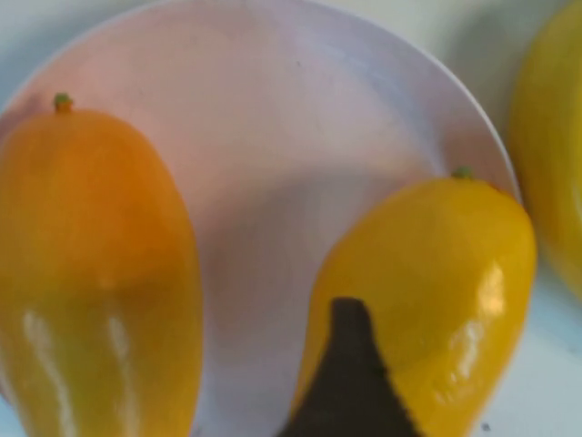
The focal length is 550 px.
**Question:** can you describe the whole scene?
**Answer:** a pale pink round plate sits on a light surface, with an orange-yellow fruit on the left and a yellow one on the right, both glossy and mango-shaped. another yellow fruit is partly cut off at the right edge. a dark, blurry gripper tip pokes in from the bottom.

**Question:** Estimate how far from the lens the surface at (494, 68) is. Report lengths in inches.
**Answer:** 7.4 inches

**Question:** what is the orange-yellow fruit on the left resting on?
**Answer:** the pale pink plate

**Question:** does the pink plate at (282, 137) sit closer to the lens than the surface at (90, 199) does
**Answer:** No

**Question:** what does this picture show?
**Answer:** a close-up from above of shiny yellow and orange mango-like fruits, two of them at a pale pink plate and another off to the side.

